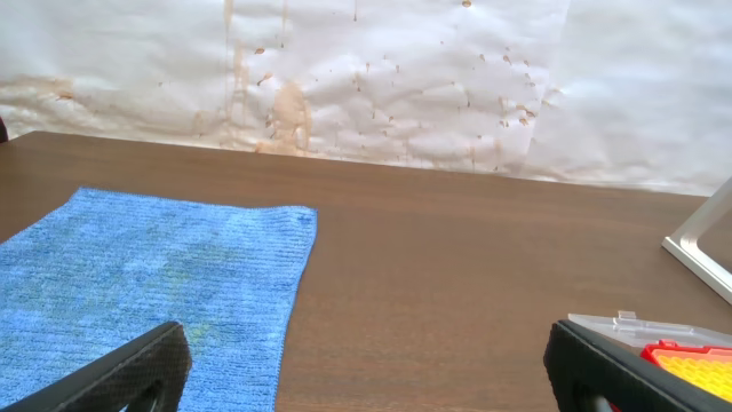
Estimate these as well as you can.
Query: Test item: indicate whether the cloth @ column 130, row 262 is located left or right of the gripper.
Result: left
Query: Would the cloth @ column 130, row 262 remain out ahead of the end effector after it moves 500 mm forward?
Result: no
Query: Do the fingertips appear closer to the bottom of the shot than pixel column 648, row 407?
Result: no
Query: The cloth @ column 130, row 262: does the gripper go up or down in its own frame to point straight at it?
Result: down
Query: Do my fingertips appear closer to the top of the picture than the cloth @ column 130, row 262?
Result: no
